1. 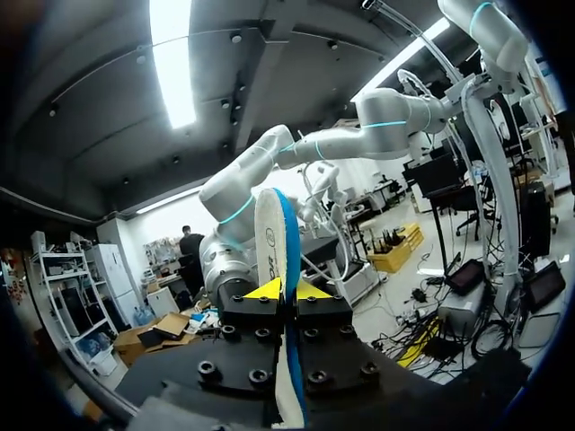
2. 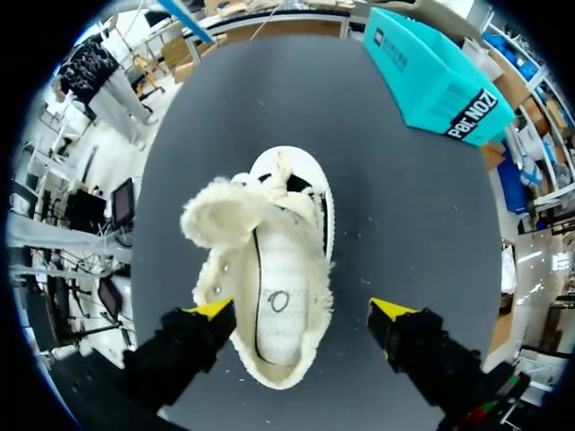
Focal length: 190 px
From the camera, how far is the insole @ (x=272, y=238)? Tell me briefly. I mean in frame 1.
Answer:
Around 0.13 m.
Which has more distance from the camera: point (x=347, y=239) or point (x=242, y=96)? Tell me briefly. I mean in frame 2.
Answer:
The farther one is point (x=242, y=96).
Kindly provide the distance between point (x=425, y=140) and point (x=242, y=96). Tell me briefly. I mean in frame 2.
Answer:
They're about 0.33 m apart.
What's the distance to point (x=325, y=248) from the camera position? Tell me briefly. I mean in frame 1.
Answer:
That's 1.33 m.
